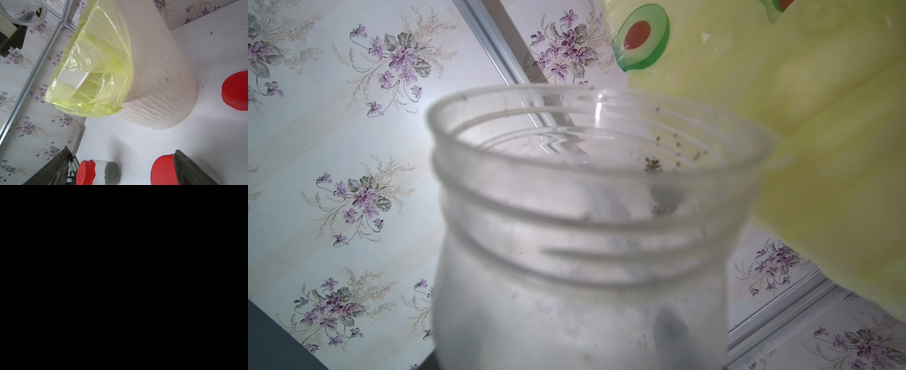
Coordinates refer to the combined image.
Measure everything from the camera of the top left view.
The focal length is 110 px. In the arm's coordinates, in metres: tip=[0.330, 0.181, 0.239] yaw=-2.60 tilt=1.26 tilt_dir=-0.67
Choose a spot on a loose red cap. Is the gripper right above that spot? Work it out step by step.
Loose red cap: at (247, 90)
Spot straight below the gripper: (204, 170)
Error right in the picture ≈ 0.123 m
Error up in the picture ≈ 0.111 m
Picture right, in the arm's axes = (cos(yaw), sin(yaw)) = (cos(-2.60), sin(-2.60)) = (-0.857, -0.516)
Picture up, in the arm's axes = (-sin(yaw), cos(yaw)) = (0.516, -0.857)
Move = error right * picture right + error up * picture up = 0.123 * (-0.857, -0.516) + 0.111 * (0.516, -0.857) = (-0.048, -0.159) m
Target = tip + move = (0.330, 0.181) + (-0.048, -0.159) = (0.282, 0.022) m
Length of the move = sqrt((-0.048)^2 + (-0.159)^2) = 0.166 m
Lined up (within 0.02 m)? 0.166 >= 0.02, so no
